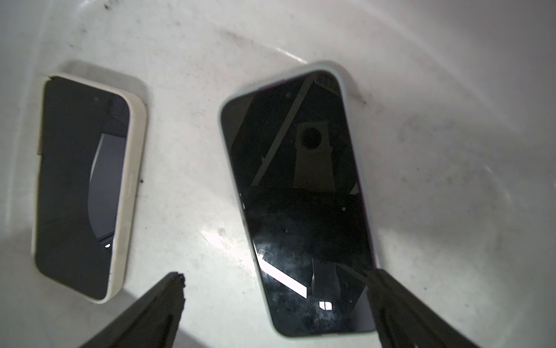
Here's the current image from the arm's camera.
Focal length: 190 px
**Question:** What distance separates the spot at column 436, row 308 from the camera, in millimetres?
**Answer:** It's roughly 119 millimetres from the lens.

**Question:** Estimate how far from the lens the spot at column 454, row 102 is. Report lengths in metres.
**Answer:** That's 0.10 metres.

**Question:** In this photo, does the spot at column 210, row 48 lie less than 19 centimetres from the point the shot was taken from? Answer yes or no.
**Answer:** Yes.

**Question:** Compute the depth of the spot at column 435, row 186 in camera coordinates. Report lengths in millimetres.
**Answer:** About 110 millimetres.

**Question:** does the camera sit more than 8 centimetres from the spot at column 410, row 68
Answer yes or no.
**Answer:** Yes.

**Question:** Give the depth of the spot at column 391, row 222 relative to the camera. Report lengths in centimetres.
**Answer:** Close to 12 centimetres.

